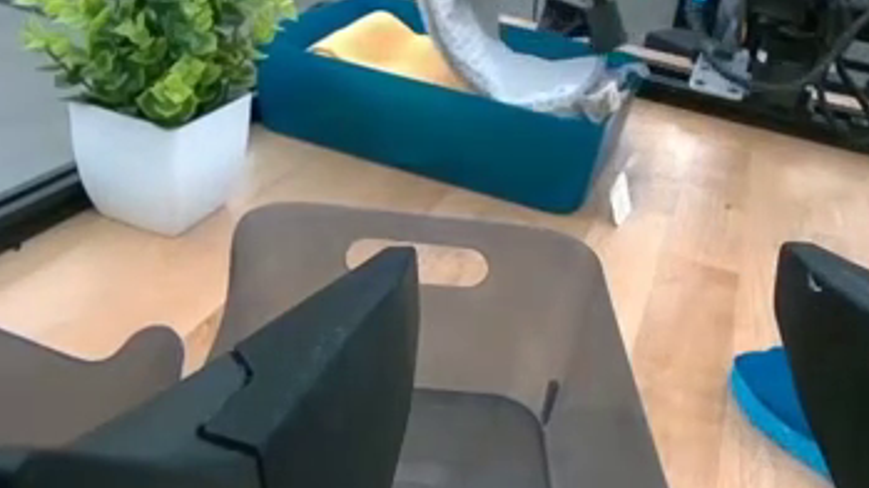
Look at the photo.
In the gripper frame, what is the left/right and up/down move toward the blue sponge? 100 millimetres to the right, 181 millimetres down
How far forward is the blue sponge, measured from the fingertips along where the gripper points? Roughly 215 millimetres
